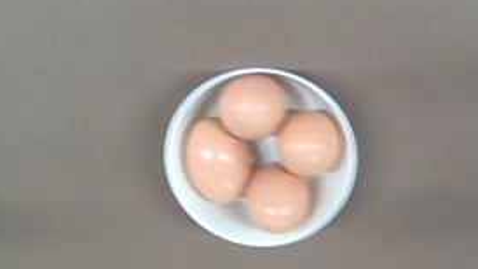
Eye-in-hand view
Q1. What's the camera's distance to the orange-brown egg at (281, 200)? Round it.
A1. approximately 43 centimetres

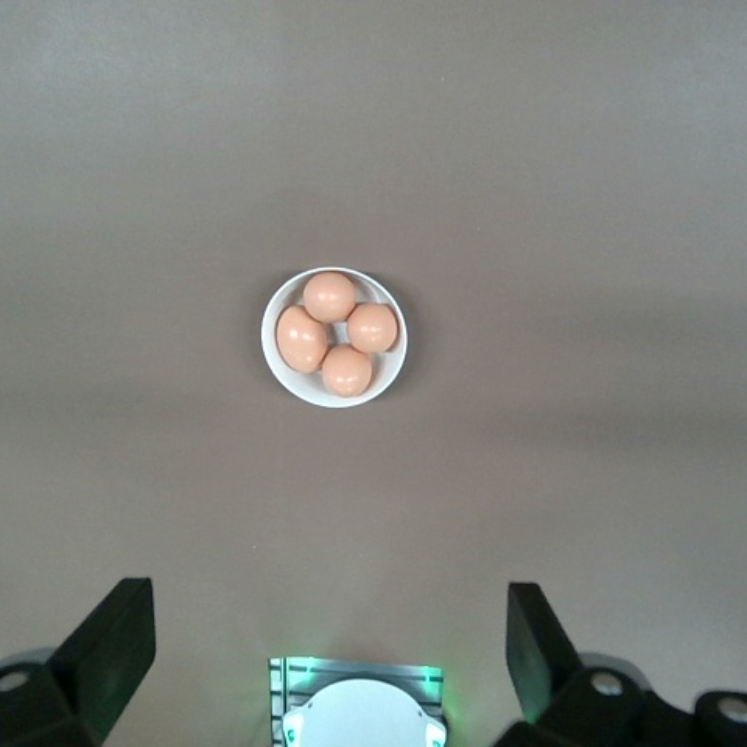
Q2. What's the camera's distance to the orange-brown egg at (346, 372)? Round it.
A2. approximately 49 centimetres

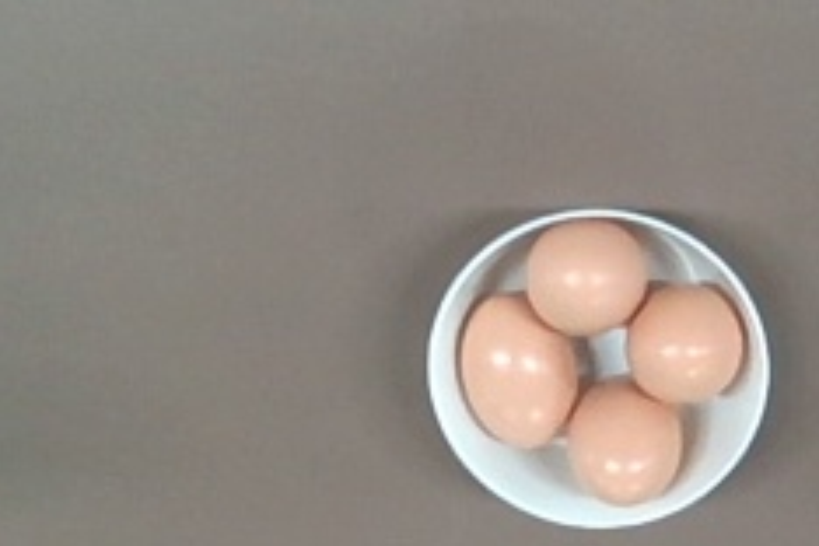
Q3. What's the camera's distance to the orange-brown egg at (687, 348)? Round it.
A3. approximately 47 centimetres

